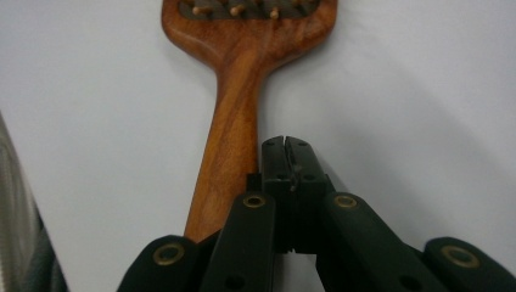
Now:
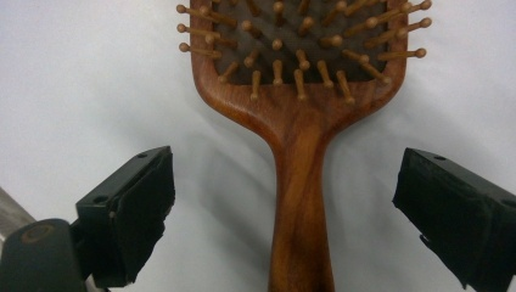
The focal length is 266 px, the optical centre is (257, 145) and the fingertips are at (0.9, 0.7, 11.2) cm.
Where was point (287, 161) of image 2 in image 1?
[225, 77]
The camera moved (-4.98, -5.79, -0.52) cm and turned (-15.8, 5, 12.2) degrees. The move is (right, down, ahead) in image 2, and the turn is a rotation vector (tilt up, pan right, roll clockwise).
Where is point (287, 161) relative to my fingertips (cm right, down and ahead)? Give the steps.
Same point in image 1: (225, 77)
Lens distortion: small
With the camera's turn undone = (225, 77) rotated by (15.8, -5, -12.2) degrees = (172, 2)
Disparity in y = 2 − 161 = -159 px
Pixels from centre = 2 − 145 = -143 px
Depth = (focal length × move down − pixels from centre × move ahead) / disparity = (266 × (-5.79) − (-143) × (-0.52)) / (-159) = (-1540.14 − 74.36) / (-159) = -1614.5 / (-159) = 10.2 cm
Right of the camera = (x − centre x) × depth / focal length = (287 − 257) × 10.2 / 266 = 1.2 cm
Down from the camera = (y − centre y) × depth / focal length = (161 − 145) × 10.2 / 266 = 0.6 cm
From the fingertips = (right, down, depth) − fingertips = (1.2, 0.6, 10.2) − (0.9, 0.7, 11.2) = (0.3, -0.1, -1.0) cm
Would closing now pinch that exact spot? yes
